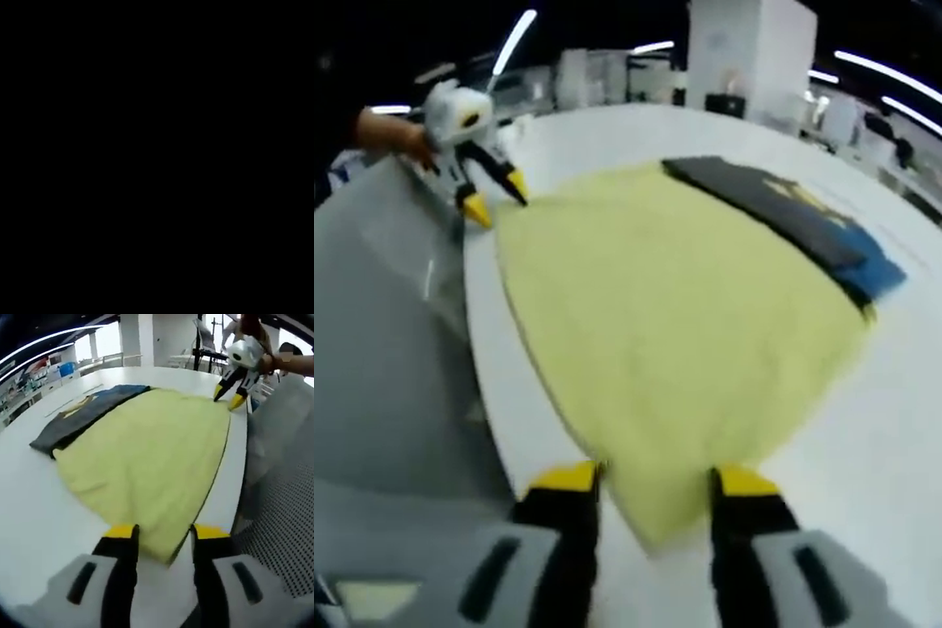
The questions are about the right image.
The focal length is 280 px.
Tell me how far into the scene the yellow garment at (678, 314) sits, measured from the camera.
approximately 17 centimetres

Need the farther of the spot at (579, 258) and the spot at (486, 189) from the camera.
the spot at (486, 189)

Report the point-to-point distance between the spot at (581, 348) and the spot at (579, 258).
approximately 9 centimetres

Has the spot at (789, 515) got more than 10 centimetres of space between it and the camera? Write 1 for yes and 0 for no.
0

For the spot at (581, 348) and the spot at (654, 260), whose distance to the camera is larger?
the spot at (654, 260)

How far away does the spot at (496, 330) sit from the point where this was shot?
approximately 17 centimetres

